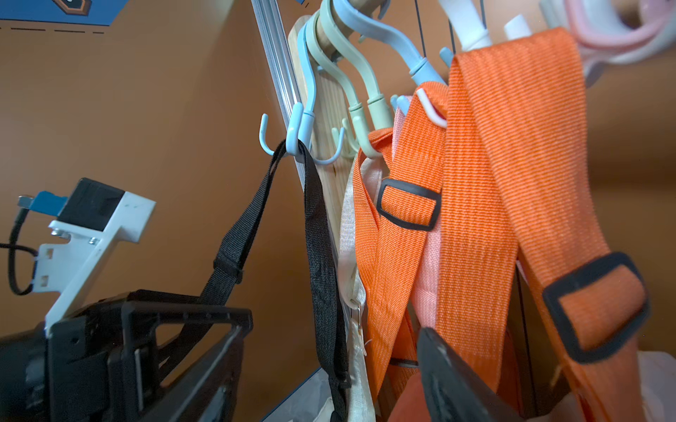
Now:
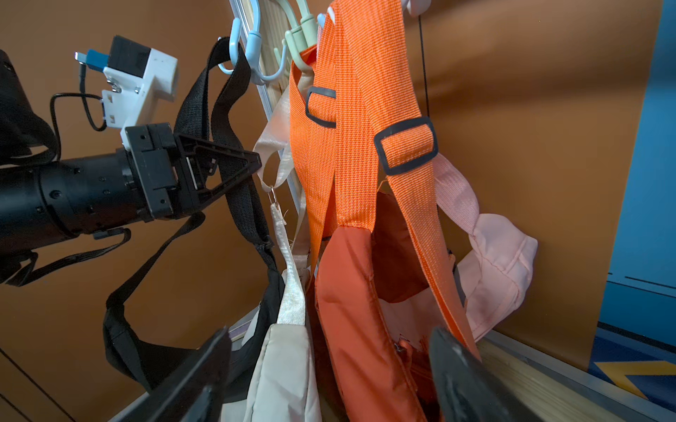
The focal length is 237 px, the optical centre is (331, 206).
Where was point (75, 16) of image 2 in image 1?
[130, 99]
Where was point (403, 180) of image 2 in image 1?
[604, 371]
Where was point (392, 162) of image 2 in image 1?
[587, 340]
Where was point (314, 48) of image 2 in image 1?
[390, 133]
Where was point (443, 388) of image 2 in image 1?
on the gripper
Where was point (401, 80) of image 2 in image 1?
[581, 197]
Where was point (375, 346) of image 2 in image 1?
out of view
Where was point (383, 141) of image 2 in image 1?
[565, 301]
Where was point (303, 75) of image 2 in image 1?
[371, 162]
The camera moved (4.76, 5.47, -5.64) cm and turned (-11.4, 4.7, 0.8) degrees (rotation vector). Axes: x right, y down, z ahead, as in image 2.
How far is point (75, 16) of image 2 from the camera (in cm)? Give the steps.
In image 1: (130, 99)
Lens distortion: small, but non-square pixels can throw off triangulation
Estimated depth ≈ 40.1 cm
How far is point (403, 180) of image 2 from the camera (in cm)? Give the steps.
In image 1: (604, 371)
Lens distortion: small, but non-square pixels can throw off triangulation
Estimated depth ≈ 16.6 cm
